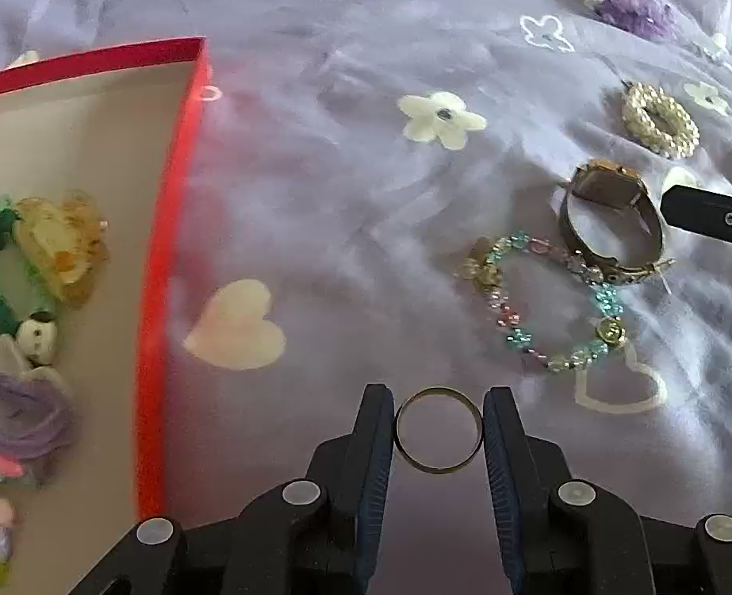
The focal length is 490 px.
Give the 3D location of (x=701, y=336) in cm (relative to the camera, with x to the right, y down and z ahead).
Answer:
(14.5, 1.9, 17.8)

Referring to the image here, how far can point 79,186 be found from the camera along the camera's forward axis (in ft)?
0.664

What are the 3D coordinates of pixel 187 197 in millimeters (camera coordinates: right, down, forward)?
(-79, -43, 202)

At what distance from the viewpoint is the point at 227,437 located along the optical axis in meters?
0.147

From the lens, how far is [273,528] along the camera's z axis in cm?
6.9

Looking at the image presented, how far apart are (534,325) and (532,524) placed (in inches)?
4.70

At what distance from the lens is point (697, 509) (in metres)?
0.129

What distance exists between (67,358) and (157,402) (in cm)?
4.9

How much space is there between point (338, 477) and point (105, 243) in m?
0.157

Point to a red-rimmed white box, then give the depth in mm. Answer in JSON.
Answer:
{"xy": [162, 248], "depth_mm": 166}

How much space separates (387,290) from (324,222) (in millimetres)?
41

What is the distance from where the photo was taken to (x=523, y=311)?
7.17 inches

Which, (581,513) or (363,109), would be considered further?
(363,109)

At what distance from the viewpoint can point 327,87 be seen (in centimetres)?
24.4

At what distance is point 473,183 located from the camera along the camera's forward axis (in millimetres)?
215

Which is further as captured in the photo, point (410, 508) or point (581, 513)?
point (410, 508)

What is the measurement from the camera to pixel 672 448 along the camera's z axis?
0.144 meters

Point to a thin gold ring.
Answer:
(439,467)

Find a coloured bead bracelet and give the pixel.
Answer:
(551, 302)
